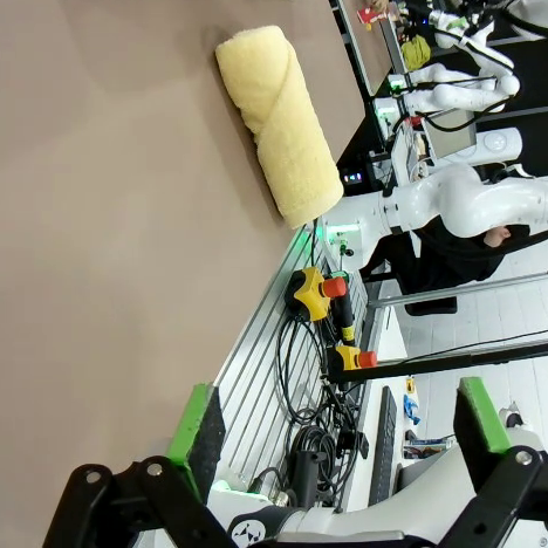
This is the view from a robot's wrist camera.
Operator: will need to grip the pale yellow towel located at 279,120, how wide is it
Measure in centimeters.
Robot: 7.1 centimeters.
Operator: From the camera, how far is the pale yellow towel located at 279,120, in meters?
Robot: 0.410 meters.
